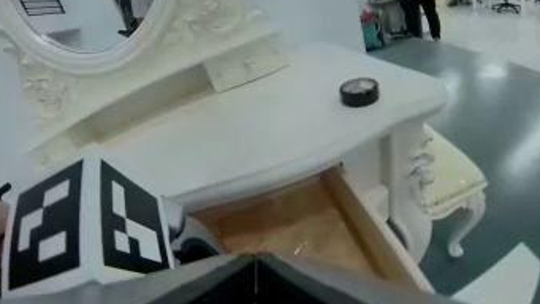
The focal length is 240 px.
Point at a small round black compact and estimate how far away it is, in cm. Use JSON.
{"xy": [360, 94], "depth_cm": 26.6}
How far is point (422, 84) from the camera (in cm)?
26.4
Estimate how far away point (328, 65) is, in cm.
42.7
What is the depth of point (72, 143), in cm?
50.7
